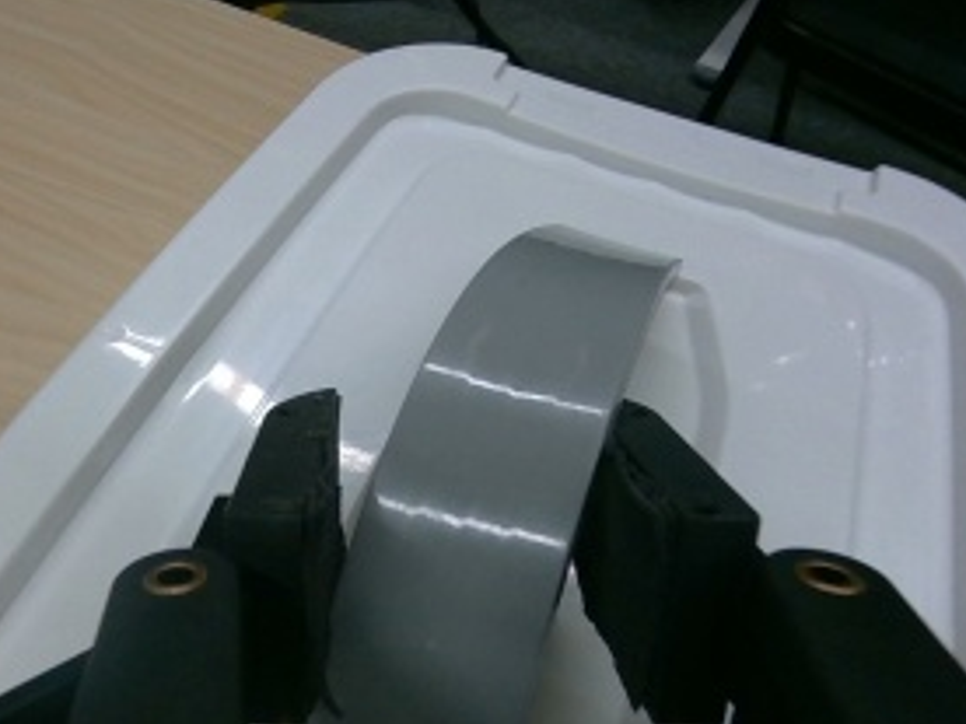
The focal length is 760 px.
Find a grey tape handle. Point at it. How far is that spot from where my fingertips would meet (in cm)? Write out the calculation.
Where the fingertips would meet: pixel (447, 445), depth ≈ 11.2 cm
Grey tape handle: pixel (456, 557), depth ≈ 9.0 cm
Ahead = object depth - fingertip depth = 9.0 - 11.2 = -2.2 cm
Right of the fingertips ≈ -0.1 cm
Down from the fingertips ≈ 1.2 cm
Straight-line distance = √(ahead² + right² + down²) = √((-2.2)² + (-0.1)² + 1.2²) = 2.5 cm
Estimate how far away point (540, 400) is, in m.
0.099
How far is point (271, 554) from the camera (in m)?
0.076
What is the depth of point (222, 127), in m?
0.379
